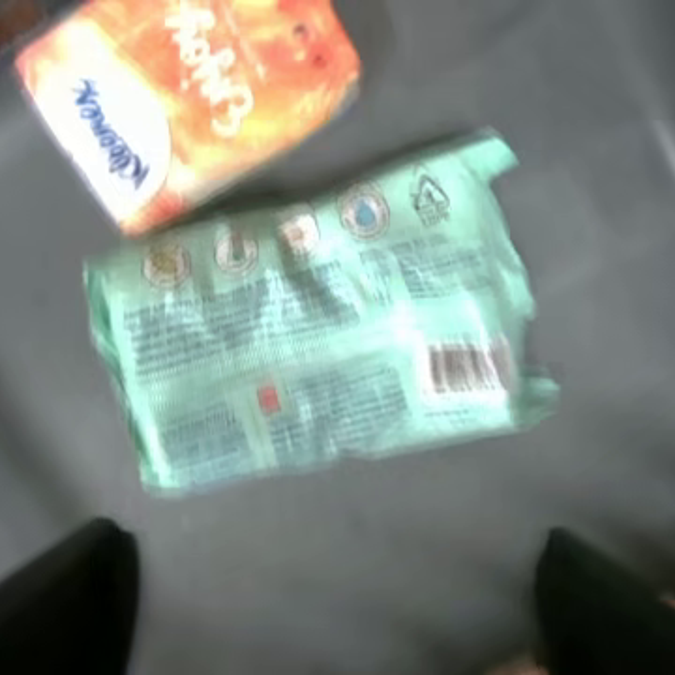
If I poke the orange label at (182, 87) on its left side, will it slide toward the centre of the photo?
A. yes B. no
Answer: A
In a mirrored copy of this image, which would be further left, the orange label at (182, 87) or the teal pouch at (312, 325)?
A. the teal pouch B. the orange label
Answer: A
